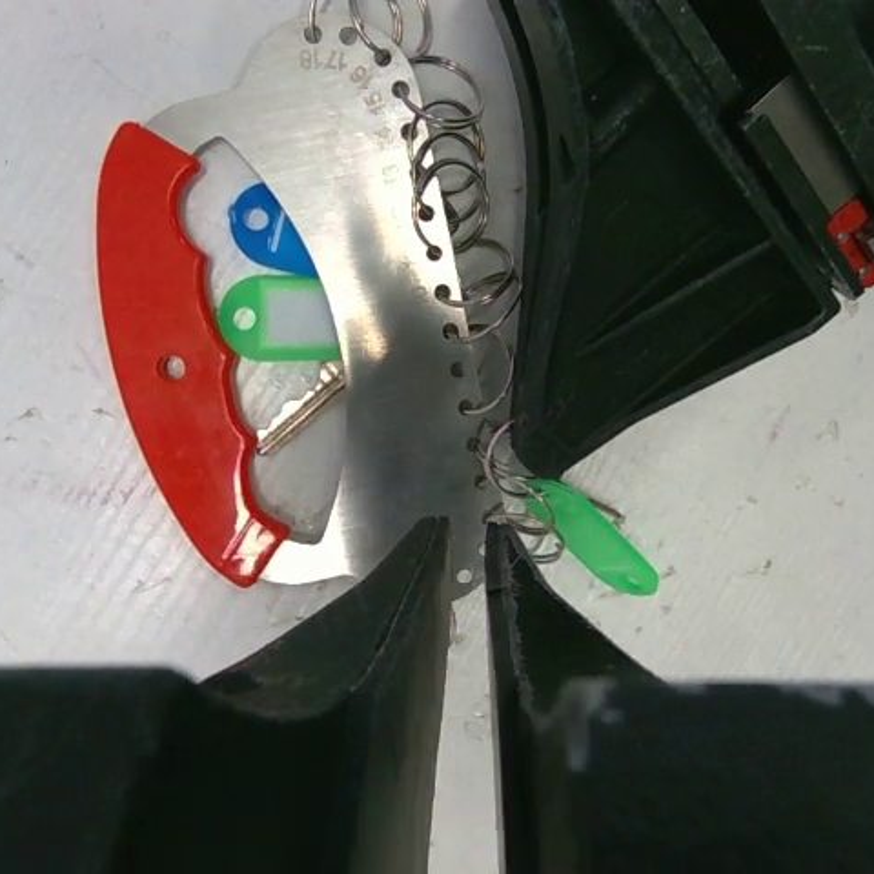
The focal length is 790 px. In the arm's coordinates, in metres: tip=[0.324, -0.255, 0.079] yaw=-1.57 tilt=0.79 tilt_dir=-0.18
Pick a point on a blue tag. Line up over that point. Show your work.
Blue tag: pixel (264, 235)
Spot straight below the gripper: (435, 485)
Offset right in the picture ≈ -0.043 m
Offset up in the picture ≈ 0.063 m
Picture right, in the arm's axes = (cos(yaw), sin(yaw)) = (cos(-1.57), sin(-1.57)) = (0.001, -1.000)
Picture up, in the arm's axes = (-sin(yaw), cos(yaw)) = (1.000, 0.001)
Move = offset right · picture right + offset up · picture up = -0.043 · (0.001, -1.000) + 0.063 · (1.000, 0.001) = (0.063, 0.043) m
Goal = tip + move = (0.324, -0.255) + (0.063, 0.043) = (0.387, -0.212) m
Length of the move = √(0.063² + 0.043²) = 0.076 m
Lined up already (within 0.02 m)? 0.076 ≥ 0.02, so no
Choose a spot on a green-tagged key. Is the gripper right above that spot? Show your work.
Green-tagged key: pixel (598, 545)
Spot straight below the gripper: (435, 485)
Offset right in the picture ≈ 0.046 m
Offset up in the picture ≈ -0.019 m
Picture right, in the arm's axes = (cos(yaw), sin(yaw)) = (cos(-1.57), sin(-1.57)) = (0.001, -1.000)
Picture up, in the arm's axes = (-sin(yaw), cos(yaw)) = (1.000, 0.001)
Move = offset right · picture right + offset up · picture up = 0.046 · (0.001, -1.000) + (-0.019) · (1.000, 0.001) = (-0.019, -0.046) m
Goal = tip + move = (0.324, -0.255) + (-0.019, -0.046) = (0.305, -0.301) m
Length of the move = √((-0.019)² + (-0.046)²) = 0.050 m
Lined up (within 0.02 m)? 0.050 ≥ 0.02, so no
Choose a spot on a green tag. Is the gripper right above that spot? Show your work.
Green tag: pixel (275, 317)
Spot straight below the gripper: (435, 485)
Offset right in the picture ≈ -0.041 m
Offset up in the picture ≈ 0.043 m
Picture right, in the arm's axes = (cos(yaw), sin(yaw)) = (cos(-1.57), sin(-1.57)) = (0.001, -1.000)
Picture up, in the arm's axes = (-sin(yaw), cos(yaw)) = (1.000, 0.001)
Move = offset right · picture right + offset up · picture up = -0.041 · (0.001, -1.000) + 0.043 · (1.000, 0.001) = (0.043, 0.041) m
Goal = tip + move = (0.324, -0.255) + (0.043, 0.041) = (0.367, -0.214) m
Length of the move = √(0.043² + 0.041²) = 0.059 m
Lined up (within 0.02 m)? 0.059 ≥ 0.02, so no
